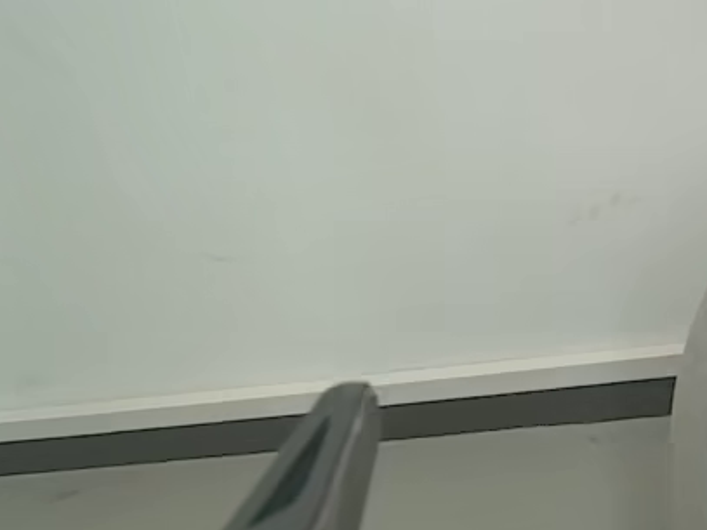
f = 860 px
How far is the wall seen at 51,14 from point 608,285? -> ~42.0 centimeters
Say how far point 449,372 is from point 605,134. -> ~23.9 centimeters
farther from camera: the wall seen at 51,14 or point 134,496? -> point 134,496
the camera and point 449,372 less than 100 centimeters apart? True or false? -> true
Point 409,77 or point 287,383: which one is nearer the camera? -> point 409,77
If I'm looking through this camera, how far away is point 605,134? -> ~57.9 centimeters
